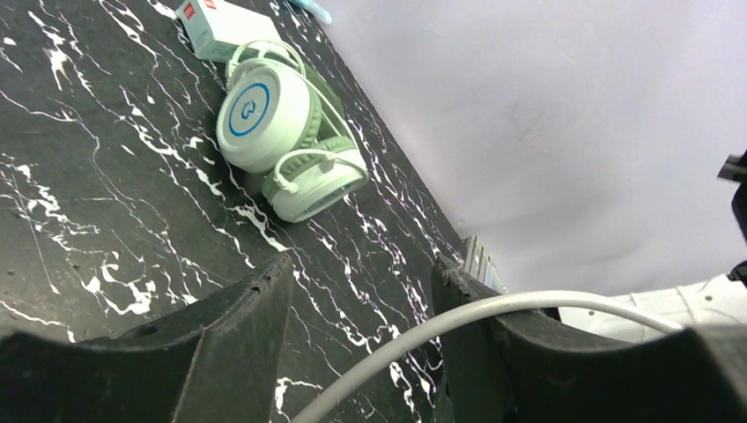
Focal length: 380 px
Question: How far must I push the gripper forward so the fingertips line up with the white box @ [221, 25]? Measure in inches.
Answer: 12.2

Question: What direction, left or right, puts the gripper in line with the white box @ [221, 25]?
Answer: left

